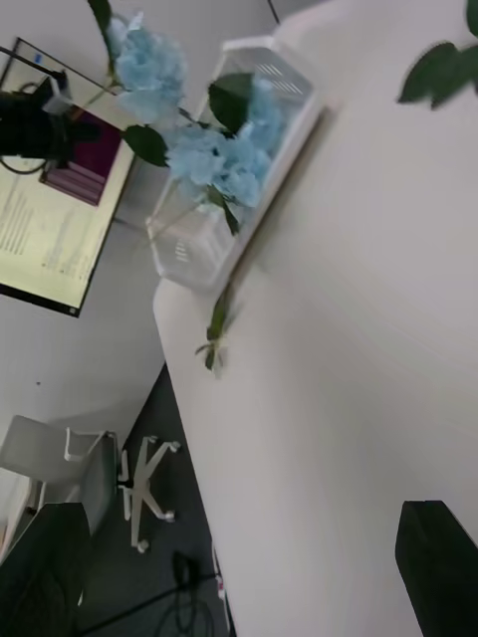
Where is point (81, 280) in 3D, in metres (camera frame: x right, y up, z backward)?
(-0.737, 0.192, -1.886)

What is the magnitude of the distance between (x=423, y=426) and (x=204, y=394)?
0.395 m

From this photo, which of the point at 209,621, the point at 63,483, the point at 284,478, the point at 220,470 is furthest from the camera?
the point at 63,483

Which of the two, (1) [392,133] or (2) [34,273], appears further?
(2) [34,273]

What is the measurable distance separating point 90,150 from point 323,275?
1.797 metres

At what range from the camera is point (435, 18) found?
42.0 centimetres

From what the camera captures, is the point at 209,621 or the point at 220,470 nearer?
the point at 220,470

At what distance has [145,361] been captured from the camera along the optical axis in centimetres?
291.3

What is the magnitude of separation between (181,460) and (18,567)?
2384mm

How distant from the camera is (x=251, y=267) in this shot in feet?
2.052

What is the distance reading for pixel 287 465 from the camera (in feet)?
1.392

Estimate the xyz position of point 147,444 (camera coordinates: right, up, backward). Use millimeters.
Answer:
(-592, -858, -2687)

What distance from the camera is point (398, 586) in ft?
0.932

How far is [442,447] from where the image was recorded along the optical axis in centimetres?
28.6

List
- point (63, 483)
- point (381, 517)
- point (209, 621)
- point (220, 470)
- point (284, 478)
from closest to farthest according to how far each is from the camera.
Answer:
point (381, 517)
point (284, 478)
point (220, 470)
point (209, 621)
point (63, 483)

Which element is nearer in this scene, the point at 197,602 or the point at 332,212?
the point at 332,212

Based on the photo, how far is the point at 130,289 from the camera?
254.0 centimetres

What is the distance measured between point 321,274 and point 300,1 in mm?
2266

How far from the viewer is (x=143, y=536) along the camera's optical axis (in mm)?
2433

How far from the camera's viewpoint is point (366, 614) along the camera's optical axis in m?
0.299

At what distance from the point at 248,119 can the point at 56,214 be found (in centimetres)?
149.6

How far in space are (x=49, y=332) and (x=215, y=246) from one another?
7.038 ft

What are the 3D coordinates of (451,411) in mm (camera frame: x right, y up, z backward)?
(161, -68, -288)
